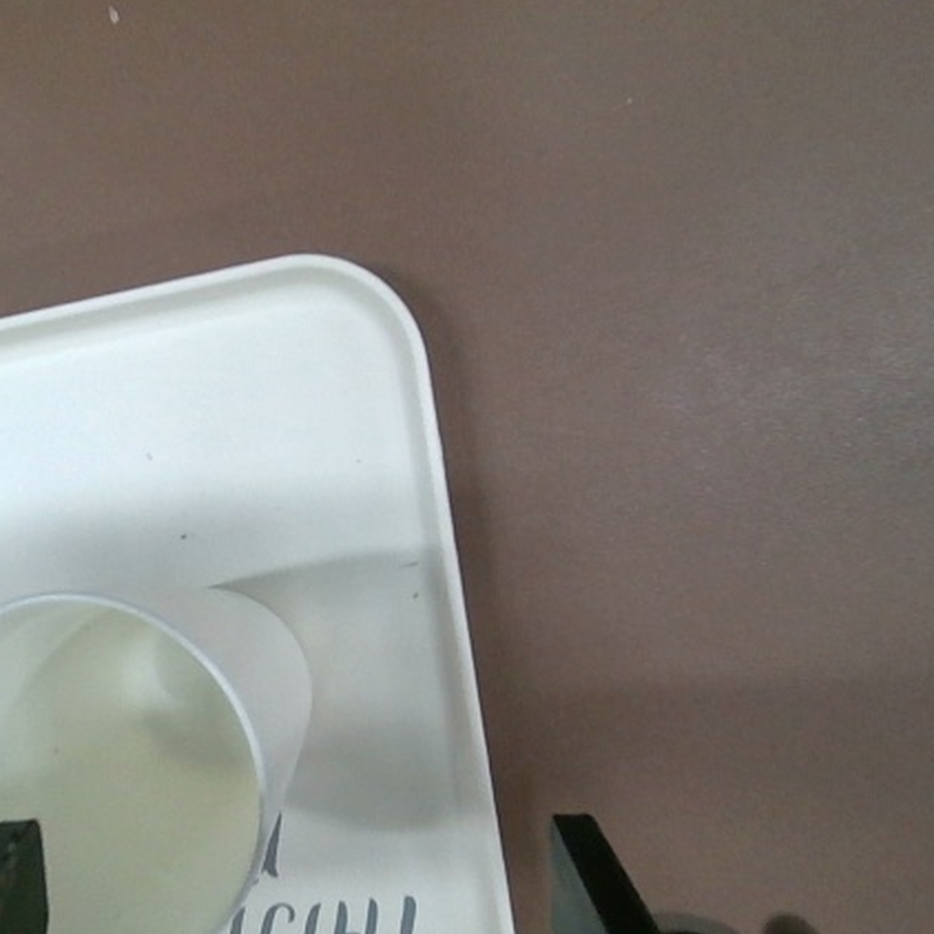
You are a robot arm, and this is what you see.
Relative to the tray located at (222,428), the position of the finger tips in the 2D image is lower.
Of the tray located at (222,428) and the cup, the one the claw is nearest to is the cup.
